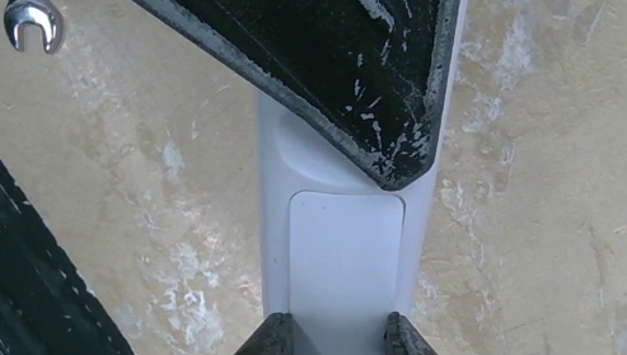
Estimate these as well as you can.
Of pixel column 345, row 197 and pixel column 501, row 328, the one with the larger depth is pixel column 501, row 328.
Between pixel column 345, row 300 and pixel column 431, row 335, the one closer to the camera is pixel column 345, row 300.
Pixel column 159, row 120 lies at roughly 27.2 cm from the camera.
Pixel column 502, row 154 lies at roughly 26.5 cm from the camera.
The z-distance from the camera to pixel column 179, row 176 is 27.5 cm.
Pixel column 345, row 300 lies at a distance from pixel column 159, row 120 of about 16.6 cm.
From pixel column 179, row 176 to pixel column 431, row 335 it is 15.1 cm.
